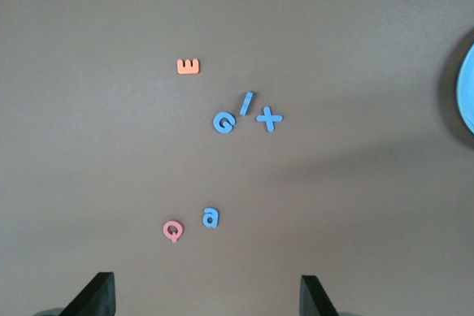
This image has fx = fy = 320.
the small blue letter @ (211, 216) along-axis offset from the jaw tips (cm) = 36
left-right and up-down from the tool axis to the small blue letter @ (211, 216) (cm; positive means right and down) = -2, 4
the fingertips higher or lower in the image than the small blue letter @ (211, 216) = lower
